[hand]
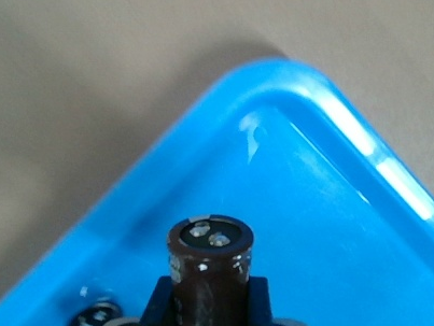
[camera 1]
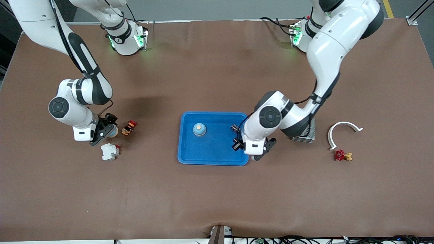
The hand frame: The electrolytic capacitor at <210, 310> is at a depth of 0.138 m.
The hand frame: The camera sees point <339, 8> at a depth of 0.196 m.
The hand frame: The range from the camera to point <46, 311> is 0.222 m.
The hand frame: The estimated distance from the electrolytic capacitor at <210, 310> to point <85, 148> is 0.110 m.
